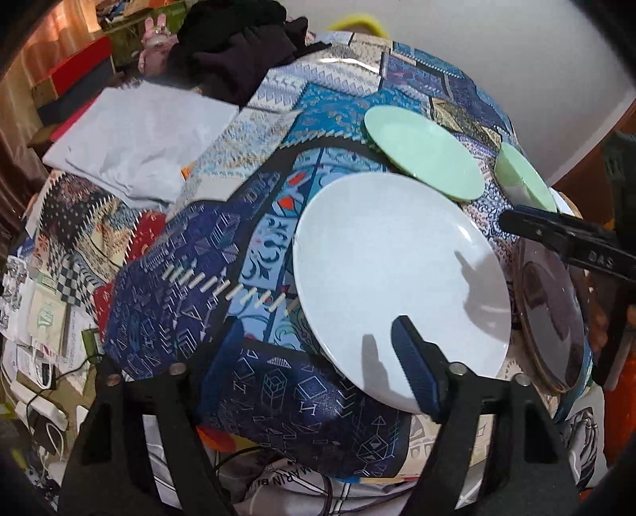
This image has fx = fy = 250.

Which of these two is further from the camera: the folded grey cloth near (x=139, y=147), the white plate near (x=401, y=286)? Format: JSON {"estimate": "folded grey cloth"}
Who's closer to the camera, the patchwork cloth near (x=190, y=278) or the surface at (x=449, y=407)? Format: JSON {"estimate": "surface at (x=449, y=407)"}
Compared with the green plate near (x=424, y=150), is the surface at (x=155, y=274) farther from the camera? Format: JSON {"estimate": false}
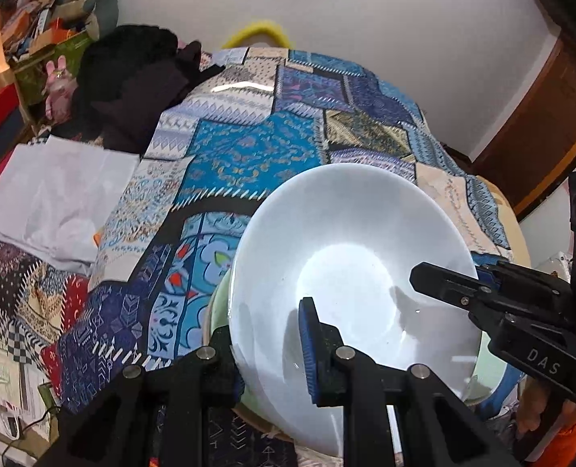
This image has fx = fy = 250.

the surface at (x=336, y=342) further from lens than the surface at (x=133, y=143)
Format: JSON {"estimate": false}
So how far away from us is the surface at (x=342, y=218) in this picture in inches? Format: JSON {"estimate_in": 5.7}
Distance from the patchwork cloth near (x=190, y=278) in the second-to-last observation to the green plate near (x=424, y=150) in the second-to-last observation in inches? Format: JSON {"estimate_in": 12.2}
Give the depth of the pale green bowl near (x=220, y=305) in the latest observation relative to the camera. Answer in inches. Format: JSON {"estimate_in": 4.8}
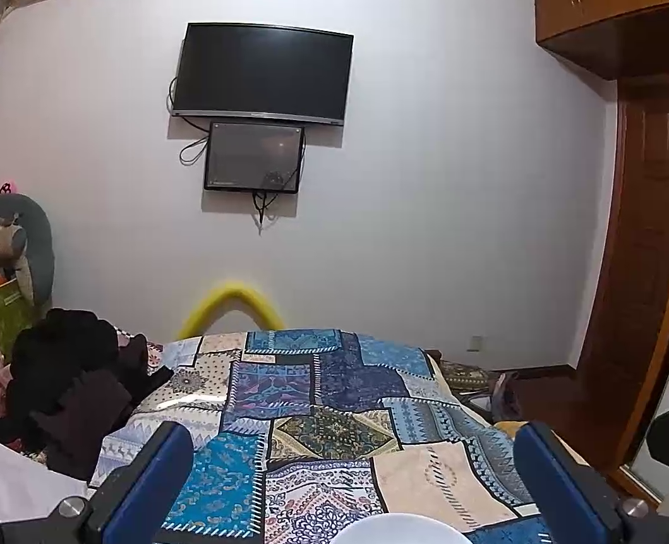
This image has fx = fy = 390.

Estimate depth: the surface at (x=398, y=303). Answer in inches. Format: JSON {"estimate_in": 73.9}
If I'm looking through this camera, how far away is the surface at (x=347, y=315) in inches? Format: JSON {"estimate_in": 72.1}
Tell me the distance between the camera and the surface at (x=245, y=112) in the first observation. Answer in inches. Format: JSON {"estimate_in": 14.2}
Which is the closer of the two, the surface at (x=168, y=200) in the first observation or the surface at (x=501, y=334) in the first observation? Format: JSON {"estimate": "surface at (x=501, y=334) in the first observation"}
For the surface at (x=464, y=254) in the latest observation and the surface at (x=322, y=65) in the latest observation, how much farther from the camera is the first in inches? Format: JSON {"estimate_in": 15.6}
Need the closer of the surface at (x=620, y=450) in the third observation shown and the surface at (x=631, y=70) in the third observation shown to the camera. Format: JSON {"estimate": "surface at (x=620, y=450) in the third observation shown"}
